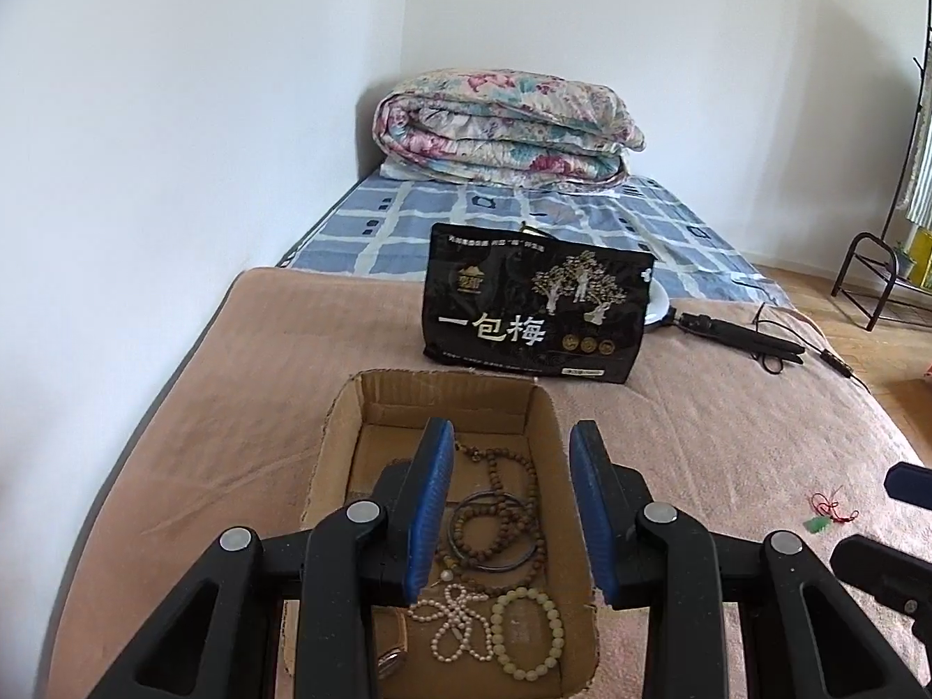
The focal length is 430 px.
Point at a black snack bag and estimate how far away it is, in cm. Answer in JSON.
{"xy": [516, 301], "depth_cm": 44.7}
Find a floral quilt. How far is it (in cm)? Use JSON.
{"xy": [516, 128], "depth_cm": 108.2}
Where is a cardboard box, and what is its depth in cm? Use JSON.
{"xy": [377, 418], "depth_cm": 37.2}
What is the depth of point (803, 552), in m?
0.06
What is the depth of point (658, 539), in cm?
7.1
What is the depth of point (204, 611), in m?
0.05
